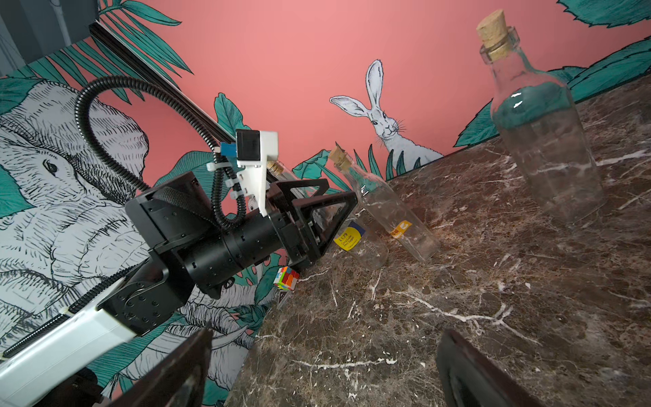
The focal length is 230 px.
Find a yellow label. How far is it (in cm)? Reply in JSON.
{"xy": [348, 237], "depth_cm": 47.8}
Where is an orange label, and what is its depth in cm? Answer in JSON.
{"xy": [401, 228], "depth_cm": 40.3}
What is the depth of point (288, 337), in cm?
63.9
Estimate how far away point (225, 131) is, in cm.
90.4
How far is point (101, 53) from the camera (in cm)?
73.2
